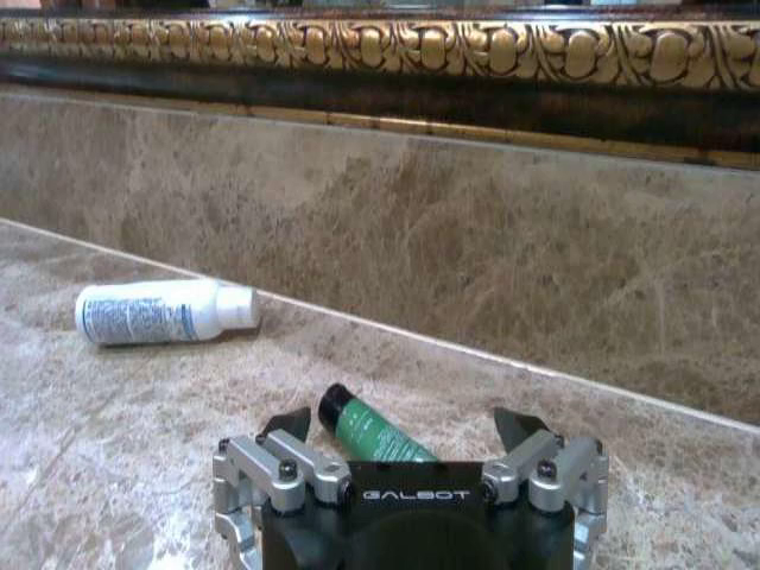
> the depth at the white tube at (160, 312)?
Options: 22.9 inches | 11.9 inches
11.9 inches
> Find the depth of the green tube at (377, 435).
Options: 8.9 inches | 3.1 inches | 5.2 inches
8.9 inches
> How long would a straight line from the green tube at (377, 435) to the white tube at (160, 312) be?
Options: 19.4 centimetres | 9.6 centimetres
19.4 centimetres
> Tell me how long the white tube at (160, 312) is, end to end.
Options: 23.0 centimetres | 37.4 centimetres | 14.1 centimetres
14.1 centimetres
